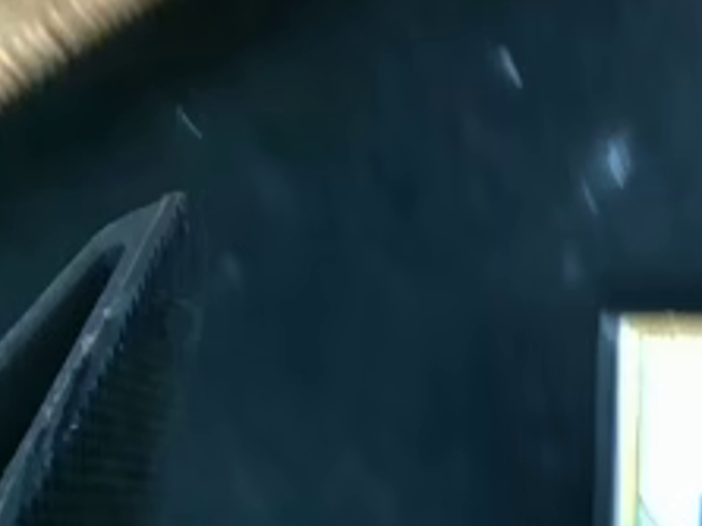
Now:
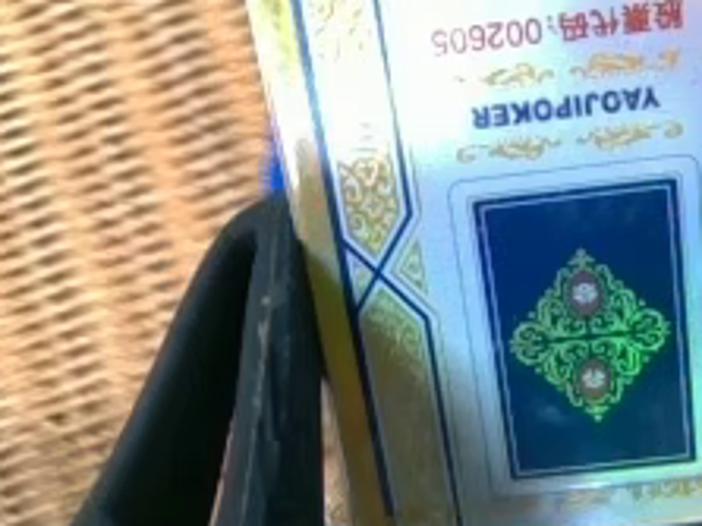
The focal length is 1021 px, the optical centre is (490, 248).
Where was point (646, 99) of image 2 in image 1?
out of view
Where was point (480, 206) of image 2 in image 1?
out of view
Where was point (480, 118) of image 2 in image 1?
out of view
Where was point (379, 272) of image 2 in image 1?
out of view
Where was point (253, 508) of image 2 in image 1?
on the gripper
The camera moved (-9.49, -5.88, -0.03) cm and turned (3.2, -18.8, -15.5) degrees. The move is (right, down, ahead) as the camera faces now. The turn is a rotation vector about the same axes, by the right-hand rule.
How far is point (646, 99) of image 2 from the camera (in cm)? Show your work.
In image 1: out of view, so can't triangulate
Depth by eye ≈ 10.2 cm
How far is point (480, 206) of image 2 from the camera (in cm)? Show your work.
In image 1: out of view, so can't triangulate
Depth by eye ≈ 10.6 cm
